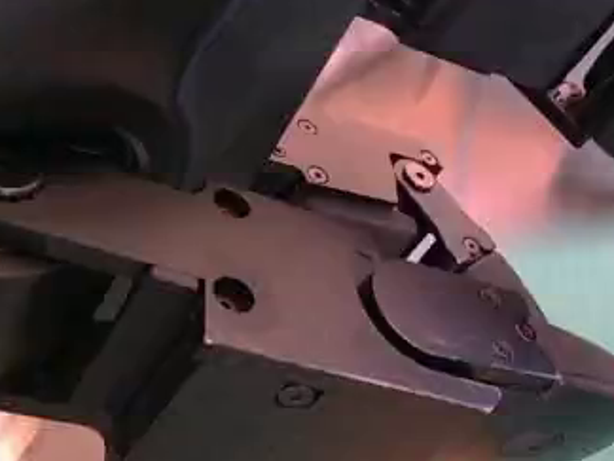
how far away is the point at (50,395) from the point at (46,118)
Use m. My estimate is 0.027 m.
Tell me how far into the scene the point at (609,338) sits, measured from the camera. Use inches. About 15.4 in.
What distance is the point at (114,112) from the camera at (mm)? Looks like 67 mm.
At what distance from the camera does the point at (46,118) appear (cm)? Close to 6.4 cm.
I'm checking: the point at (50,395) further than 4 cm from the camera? yes
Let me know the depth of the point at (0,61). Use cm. Estimated at 5.8 cm.
